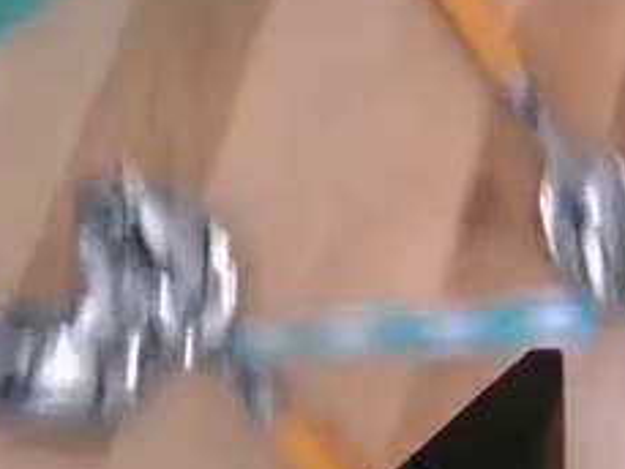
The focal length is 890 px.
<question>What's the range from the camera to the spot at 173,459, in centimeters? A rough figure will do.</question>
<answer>I'd say 31 cm.</answer>
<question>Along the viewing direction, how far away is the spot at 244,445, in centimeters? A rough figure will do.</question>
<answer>About 31 cm.</answer>
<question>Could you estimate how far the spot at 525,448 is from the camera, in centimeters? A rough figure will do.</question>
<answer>Approximately 7 cm.</answer>
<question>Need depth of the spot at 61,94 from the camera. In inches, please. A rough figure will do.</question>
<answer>Approximately 13 in.</answer>
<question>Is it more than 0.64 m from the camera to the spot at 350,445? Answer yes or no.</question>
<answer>no</answer>
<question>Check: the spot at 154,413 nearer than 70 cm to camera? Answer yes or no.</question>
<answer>yes</answer>
